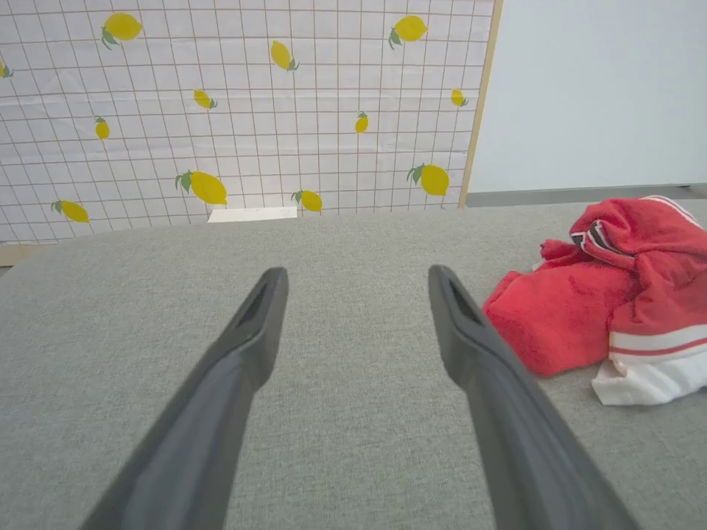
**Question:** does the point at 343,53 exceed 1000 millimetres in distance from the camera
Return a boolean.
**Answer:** false

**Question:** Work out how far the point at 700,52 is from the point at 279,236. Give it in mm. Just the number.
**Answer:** 1482

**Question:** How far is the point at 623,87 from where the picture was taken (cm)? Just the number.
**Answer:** 109.1

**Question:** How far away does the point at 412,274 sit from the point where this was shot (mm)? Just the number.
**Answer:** 329

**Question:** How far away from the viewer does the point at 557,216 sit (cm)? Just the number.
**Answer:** 45.5

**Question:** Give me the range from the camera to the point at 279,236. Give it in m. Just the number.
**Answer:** 0.390

